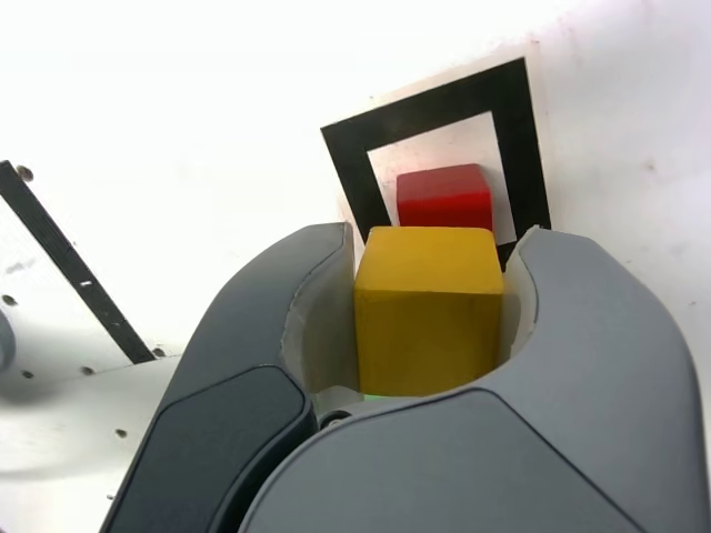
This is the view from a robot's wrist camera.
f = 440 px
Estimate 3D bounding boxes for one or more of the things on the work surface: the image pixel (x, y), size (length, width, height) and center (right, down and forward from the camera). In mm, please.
1. red cube: [460, 195], [38, 16, 43], [39, -34, 201] mm

